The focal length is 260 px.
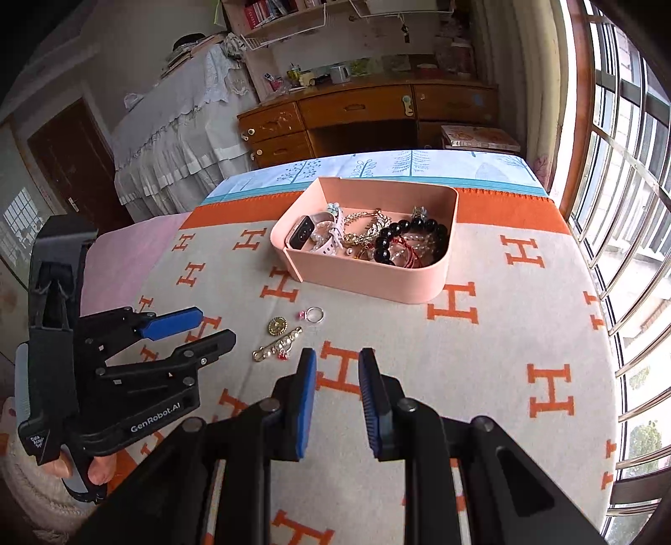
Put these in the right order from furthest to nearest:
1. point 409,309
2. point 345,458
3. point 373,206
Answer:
point 373,206 → point 409,309 → point 345,458

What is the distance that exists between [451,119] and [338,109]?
46.5 cm

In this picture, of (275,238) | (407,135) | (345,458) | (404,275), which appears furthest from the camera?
(407,135)

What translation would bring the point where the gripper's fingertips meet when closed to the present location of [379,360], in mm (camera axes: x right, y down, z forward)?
(33, 20, 66)

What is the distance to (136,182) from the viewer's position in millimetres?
1384

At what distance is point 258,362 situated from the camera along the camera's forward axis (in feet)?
0.723

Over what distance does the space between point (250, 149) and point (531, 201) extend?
1.376 m

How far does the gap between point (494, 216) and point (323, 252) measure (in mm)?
209

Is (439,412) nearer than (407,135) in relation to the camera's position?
Yes

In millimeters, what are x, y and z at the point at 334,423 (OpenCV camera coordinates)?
(-2, 100, 172)

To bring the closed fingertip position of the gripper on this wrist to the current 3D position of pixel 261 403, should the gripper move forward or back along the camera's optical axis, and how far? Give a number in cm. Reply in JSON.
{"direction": "back", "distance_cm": 5.1}

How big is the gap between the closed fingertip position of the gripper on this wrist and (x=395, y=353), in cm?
8.2

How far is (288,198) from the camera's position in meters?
0.387

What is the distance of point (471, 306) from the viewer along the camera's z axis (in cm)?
20.1

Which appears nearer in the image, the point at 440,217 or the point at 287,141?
the point at 440,217

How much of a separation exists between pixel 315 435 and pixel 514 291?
21.1 cm

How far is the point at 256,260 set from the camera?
31.1 centimetres

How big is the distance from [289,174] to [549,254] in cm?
45.0

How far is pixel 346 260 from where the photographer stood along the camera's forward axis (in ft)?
0.679

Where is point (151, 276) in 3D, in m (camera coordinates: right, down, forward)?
(-0.332, -0.022, 0.374)

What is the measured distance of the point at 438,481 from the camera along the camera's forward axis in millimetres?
45

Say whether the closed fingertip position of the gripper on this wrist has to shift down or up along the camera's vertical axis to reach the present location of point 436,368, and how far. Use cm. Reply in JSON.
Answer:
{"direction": "down", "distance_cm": 2.4}

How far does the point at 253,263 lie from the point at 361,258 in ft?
0.450

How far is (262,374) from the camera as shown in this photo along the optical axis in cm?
21.1

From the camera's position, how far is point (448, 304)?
0.684ft

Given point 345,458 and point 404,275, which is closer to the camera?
point 345,458

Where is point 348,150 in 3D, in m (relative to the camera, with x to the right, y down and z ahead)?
(0.067, -0.767, 1.279)
